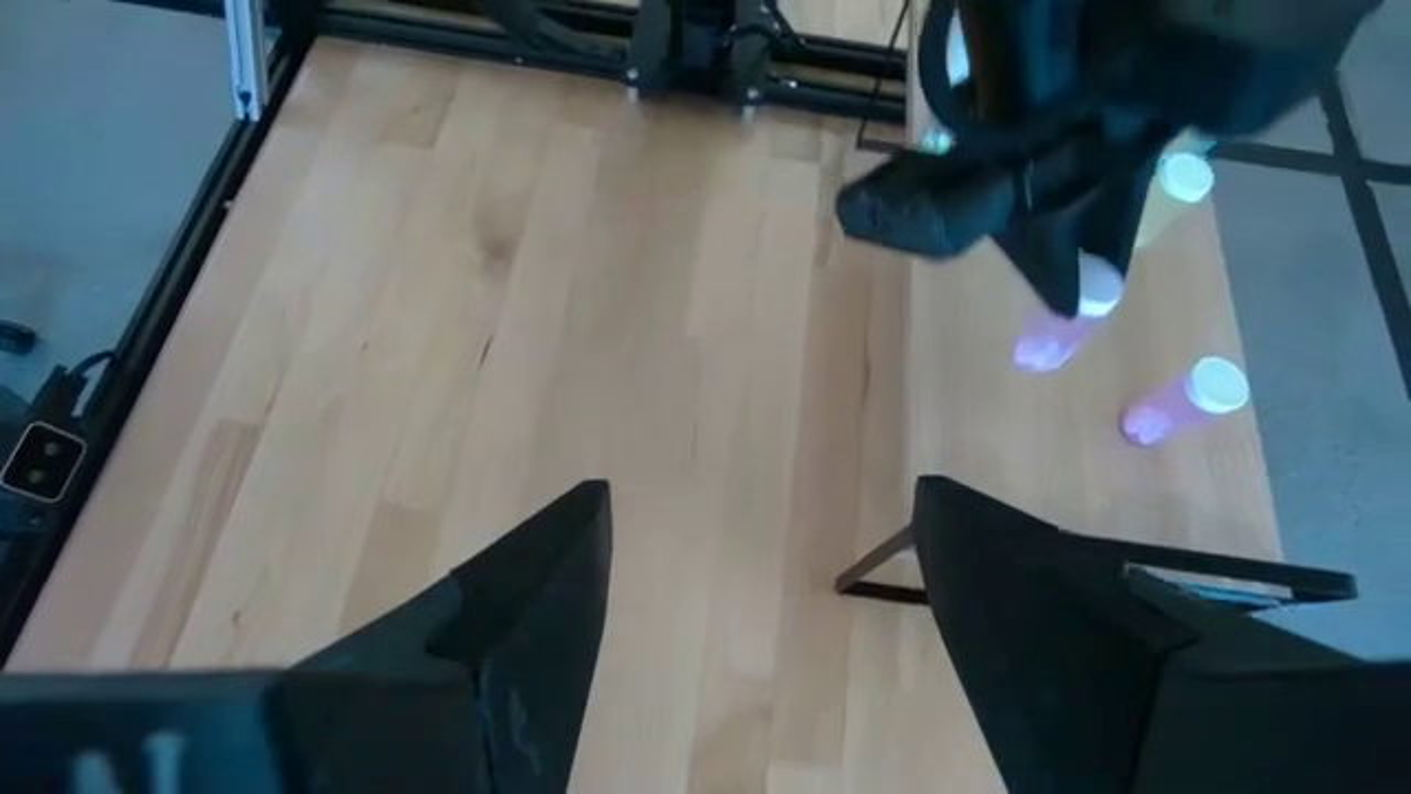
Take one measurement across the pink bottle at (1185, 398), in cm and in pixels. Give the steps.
Actual size ~ 6.1 cm
Endpoints: (1123, 427), (1241, 374)
Size in the image = sqrt((1241 - 1123)**2 + (427 - 374)**2) = 129 px
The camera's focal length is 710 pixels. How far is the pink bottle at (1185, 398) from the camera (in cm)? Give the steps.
Depth = focal length * actual size / size in the image = 710 * 6.1 / 129 = 33.6 cm
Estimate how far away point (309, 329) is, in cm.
53.4
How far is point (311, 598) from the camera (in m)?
0.459
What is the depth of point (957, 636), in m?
0.096
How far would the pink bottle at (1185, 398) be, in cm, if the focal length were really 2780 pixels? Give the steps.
Depth = focal length * actual size / size in the image = 2780 * 6.1 / 129 = 131.5 cm
